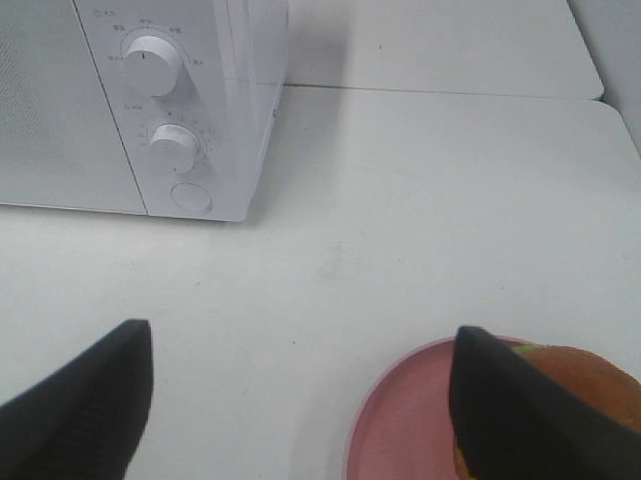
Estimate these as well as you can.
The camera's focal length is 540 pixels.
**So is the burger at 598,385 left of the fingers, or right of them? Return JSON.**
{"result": "right"}

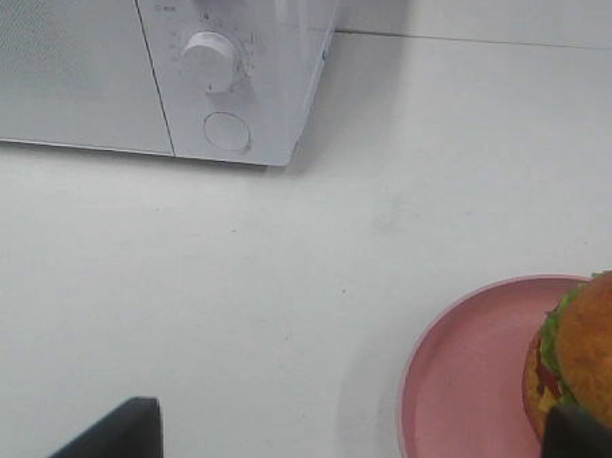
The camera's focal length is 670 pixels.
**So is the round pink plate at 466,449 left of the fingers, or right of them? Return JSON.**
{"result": "right"}

